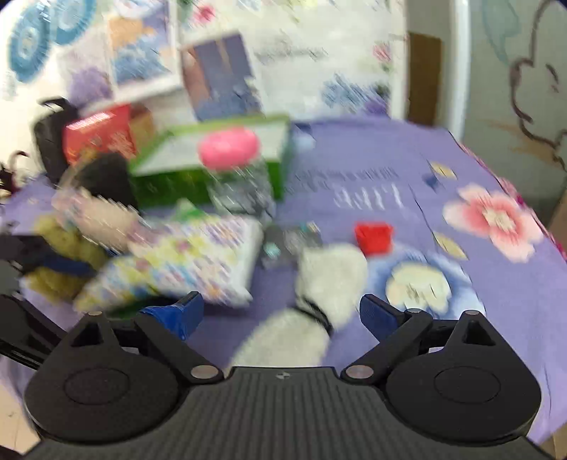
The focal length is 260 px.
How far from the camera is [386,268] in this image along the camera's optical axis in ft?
0.820

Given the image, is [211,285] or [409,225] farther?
[409,225]

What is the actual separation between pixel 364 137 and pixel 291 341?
1.523 ft

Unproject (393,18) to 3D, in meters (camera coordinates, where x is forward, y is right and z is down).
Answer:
(0.409, 0.243, -0.473)

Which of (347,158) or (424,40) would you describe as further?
(424,40)

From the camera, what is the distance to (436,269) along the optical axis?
0.240 meters

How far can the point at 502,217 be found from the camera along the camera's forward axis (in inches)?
11.33

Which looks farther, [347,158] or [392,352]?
[347,158]

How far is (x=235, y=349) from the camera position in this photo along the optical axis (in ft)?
0.652

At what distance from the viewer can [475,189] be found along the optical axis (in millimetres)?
347

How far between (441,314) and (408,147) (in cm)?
37.4

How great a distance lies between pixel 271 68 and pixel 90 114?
538mm

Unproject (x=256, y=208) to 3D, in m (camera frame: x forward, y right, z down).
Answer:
(0.294, -0.031, -0.024)

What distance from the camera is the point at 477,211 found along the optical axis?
31.0 centimetres

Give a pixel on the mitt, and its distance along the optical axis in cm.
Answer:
(184,262), 20.7 cm

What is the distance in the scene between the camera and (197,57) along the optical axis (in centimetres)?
48.1

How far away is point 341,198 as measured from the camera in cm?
36.4

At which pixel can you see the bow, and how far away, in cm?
[319,294], 19.4 cm

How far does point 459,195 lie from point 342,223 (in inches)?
8.10
